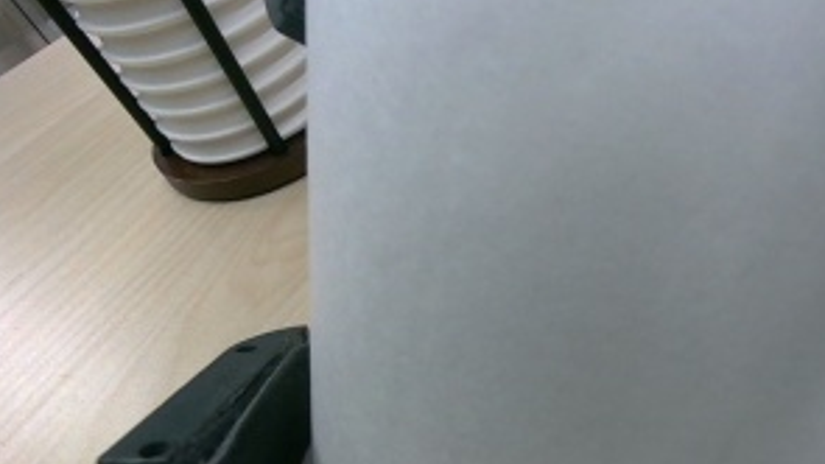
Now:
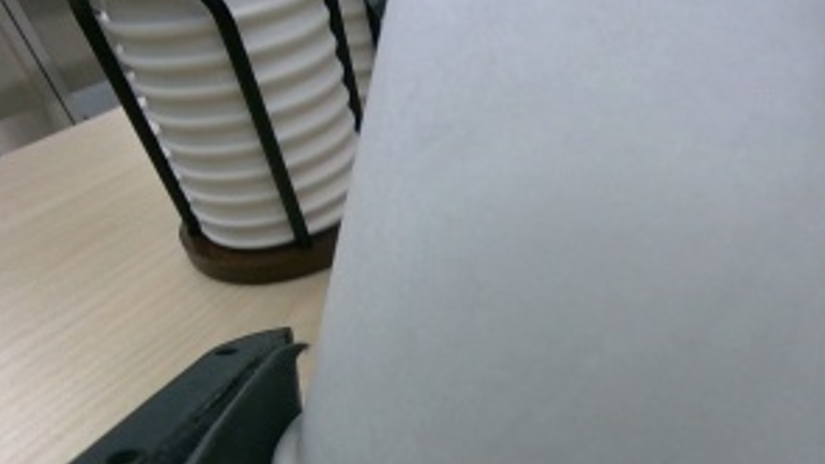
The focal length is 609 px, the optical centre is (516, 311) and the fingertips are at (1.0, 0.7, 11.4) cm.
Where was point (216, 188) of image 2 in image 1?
[178, 101]
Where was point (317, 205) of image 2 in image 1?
[286, 107]
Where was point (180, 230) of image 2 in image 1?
[153, 152]
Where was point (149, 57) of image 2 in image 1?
out of view
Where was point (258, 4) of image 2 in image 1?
out of view
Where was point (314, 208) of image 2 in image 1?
[282, 109]
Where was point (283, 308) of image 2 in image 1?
[267, 222]
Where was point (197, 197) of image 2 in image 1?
[161, 113]
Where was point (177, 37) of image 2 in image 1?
out of view
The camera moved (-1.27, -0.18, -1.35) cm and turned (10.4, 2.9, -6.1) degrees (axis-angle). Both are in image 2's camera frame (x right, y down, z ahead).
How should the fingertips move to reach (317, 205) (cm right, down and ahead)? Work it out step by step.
Match in image 1: (286, 107)
Lens distortion: small
Corrected for the turn = (286, 107) rotated by (-10.4, -2.9, 6.1) degrees = (278, 197)
Disparity in x = 278 - 317 = -39 px
Pixels from centre = 278 - 516 = -238 px
Depth = (focal length * move right - pixels from centre * move ahead) / disparity = (609 * (-1.27) - (-238) * (-1.35)) / (-39) = (-773.43 - 321.3) / (-39) = -1094.73 / (-39) = 28.1 cm
Right of the camera = (x - centre x) * depth / focal length = (317 - 516) * 28.1 / 609 = -9.2 cm
Down from the camera = (y - centre y) * depth / focal length = (205 - 311) * 28.1 / 609 = -4.9 cm
From the fingertips = (right, down, depth) - fingertips = (-9.2, -4.9, 28.1) - (1.0, 0.7, 11.4) = (-10.2, -5.6, 16.7) cm
If I closed now, would that point be between the fingertips? no
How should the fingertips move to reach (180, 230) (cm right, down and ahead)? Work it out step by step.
Match in image 1: (153, 152)
Lens distortion: small
Corrected for the turn = (153, 152) rotated by (-10.4, -2.9, 6.1) degrees = (137, 224)
Disparity in x = 137 - 180 = -43 px
Pixels from centre = 137 - 516 = -379 px
Depth = (focal length * move right - pixels from centre * move ahead) / disparity = (609 * (-1.27) - (-379) * (-1.35)) / (-43) = (-773.43 - 511.65) / (-43) = -1285.08 / (-43) = 29.9 cm
Right of the camera ≈ -16.7 cm
Down from the camera ≈ -4.0 cm
From the fingertips = (right, down, depth) - fingertips = (-16.7, -4.0, 29.9) - (1.0, 0.7, 11.4) = (-17.7, -4.7, 18.5) cm
If I closed now, would that point be between the fingertips? no
